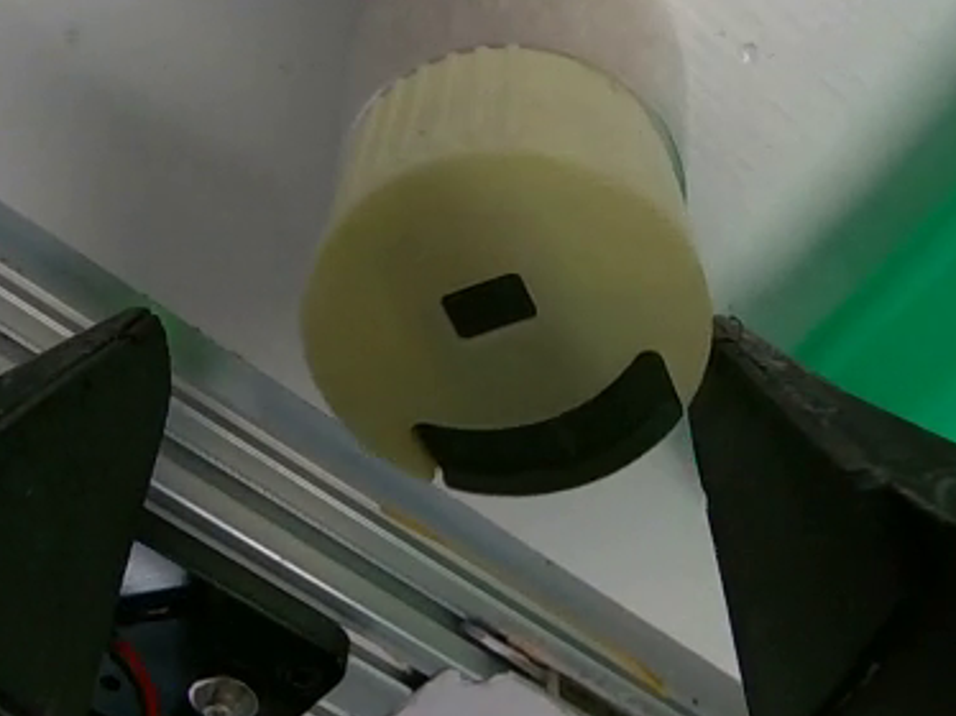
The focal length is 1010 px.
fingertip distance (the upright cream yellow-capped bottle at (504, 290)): 1.6 inches.
